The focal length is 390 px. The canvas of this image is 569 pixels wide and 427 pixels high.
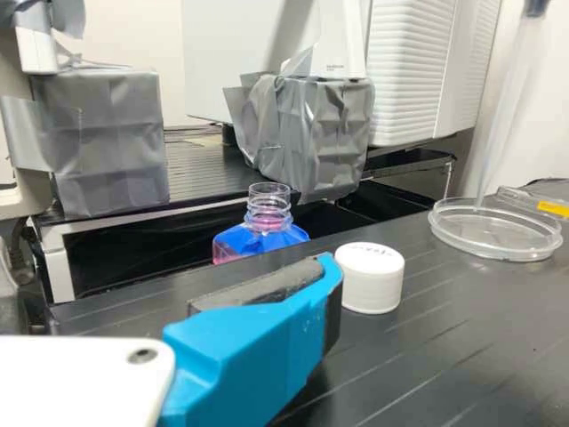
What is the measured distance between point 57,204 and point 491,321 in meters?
0.334

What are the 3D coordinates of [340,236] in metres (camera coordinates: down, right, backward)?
(0.018, 0.045, -0.313)

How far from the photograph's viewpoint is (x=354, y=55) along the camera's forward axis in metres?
0.390

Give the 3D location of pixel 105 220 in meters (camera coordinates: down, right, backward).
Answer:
(0.005, -0.152, -0.332)

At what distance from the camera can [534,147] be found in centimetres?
60.6

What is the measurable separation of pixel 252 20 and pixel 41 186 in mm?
352

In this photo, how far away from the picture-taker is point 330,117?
39.6 centimetres

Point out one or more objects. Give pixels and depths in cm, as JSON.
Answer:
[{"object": "white cap", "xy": [369, 278], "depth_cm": 20.7}, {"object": "open petri dish", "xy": [495, 228], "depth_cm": 34.0}]

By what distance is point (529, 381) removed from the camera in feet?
0.559

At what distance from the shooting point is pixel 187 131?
2.640ft

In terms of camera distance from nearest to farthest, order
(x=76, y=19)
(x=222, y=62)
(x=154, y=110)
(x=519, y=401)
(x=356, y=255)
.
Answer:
(x=519, y=401) → (x=356, y=255) → (x=76, y=19) → (x=154, y=110) → (x=222, y=62)

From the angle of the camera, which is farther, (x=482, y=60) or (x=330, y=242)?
(x=482, y=60)

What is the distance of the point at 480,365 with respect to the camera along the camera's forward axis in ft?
0.586

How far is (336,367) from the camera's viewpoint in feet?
0.565

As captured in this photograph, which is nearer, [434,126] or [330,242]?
[330,242]

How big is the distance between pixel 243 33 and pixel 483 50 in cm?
36.3

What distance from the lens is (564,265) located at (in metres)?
0.283

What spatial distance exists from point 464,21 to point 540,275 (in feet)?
1.258
